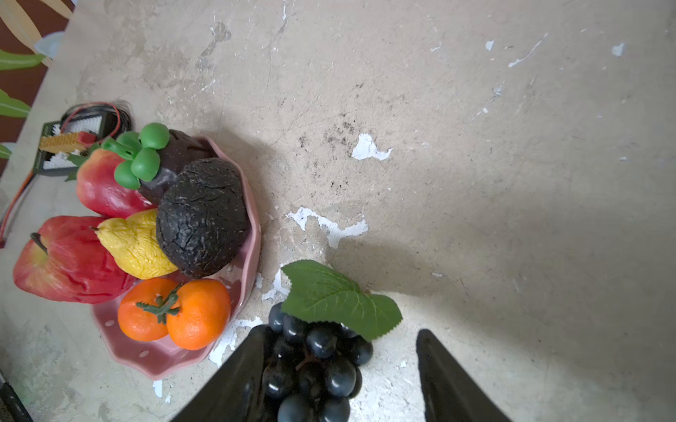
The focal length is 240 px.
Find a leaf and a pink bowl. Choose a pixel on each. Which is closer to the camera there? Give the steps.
Leaf: at (325, 296), depth ≈ 13.4 cm
Pink bowl: at (158, 356), depth ≈ 20.4 cm
Comparison: 13.4 < 20.4
Closer: leaf
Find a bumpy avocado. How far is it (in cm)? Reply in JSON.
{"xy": [202, 220], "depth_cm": 15.4}
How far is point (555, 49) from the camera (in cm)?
15.9
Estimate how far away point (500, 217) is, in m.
0.153
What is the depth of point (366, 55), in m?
0.203
